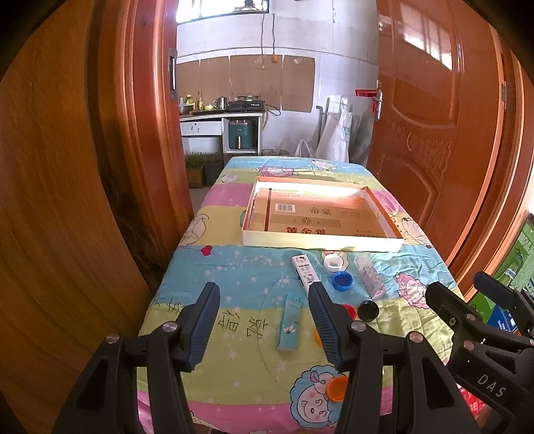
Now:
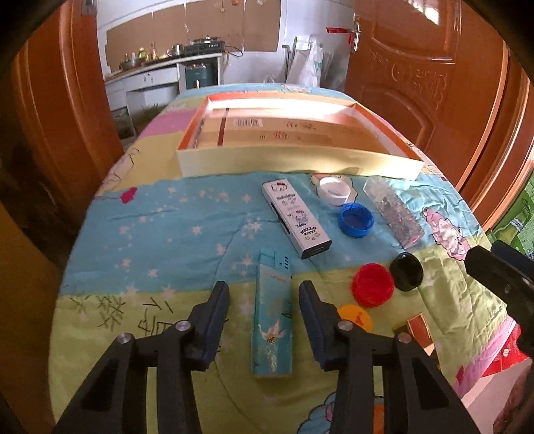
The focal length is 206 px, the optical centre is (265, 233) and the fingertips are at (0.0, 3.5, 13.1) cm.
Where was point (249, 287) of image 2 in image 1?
[279, 310]
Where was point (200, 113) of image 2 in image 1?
[252, 195]
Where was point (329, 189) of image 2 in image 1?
[330, 261]
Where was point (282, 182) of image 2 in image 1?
[303, 256]
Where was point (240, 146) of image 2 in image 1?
[280, 232]
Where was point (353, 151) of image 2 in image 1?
[350, 237]
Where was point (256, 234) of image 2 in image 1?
[285, 285]
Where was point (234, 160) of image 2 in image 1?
[276, 240]
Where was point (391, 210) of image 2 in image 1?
[366, 275]
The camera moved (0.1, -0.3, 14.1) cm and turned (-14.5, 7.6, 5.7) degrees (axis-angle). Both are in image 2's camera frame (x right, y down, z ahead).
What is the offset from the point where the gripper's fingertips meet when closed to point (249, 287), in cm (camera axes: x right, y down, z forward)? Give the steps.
In image 1: (279, 310)
Lens distortion: too large to triangulate
Depth by eye ~ 13.0 cm
Right of the camera = (x - centre x) * depth / focal length = (249 - 265) * 13.0 / 206 = -1.0 cm
Down from the camera = (y - centre y) * depth / focal length = (287 - 233) * 13.0 / 206 = 3.4 cm
From the fingertips = (right, down, depth) - fingertips = (-1.0, 3.4, 13.0) - (0.0, 3.5, 13.1) = (-1.0, -0.1, -0.1) cm
Would the fingertips close on that exact spot? yes
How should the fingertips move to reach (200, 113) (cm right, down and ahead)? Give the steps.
In image 1: (252, 195)
Lens distortion: too large to triangulate
Depth by eye ~ 25.8 cm
Right of the camera ~ -9.7 cm
Down from the camera ~ -18.1 cm
From the fingertips = (right, down, depth) - fingertips = (-9.7, -18.1, 25.8) - (0.0, 3.5, 13.1) = (-9.7, -21.6, 12.7) cm
Would the fingertips close on that exact spot? no
